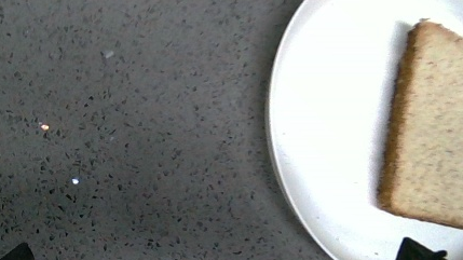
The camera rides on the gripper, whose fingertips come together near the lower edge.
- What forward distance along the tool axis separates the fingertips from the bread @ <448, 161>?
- roughly 12.9cm
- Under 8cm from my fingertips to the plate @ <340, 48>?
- no
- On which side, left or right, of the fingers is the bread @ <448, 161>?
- right
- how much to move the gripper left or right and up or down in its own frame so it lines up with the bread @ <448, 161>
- right: 14.4cm and down: 4.3cm
